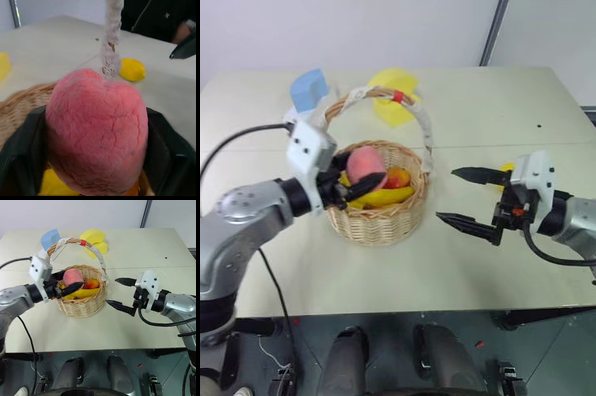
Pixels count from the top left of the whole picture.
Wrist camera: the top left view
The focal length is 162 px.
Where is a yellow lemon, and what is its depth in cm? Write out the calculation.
Location: (133, 69)
Opposite edges: (131, 81), (134, 59)
Span in pixels = sqrt((134 - 131)**2 + (81 - 59)**2) = 22 px
Real span ~ 5.4 cm
Depth = focal length * real span / span in pixels = 162 * 5.4 / 22 = 39.8 cm
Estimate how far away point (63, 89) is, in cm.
7.3
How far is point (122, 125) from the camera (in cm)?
6.5
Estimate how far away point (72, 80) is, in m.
0.075
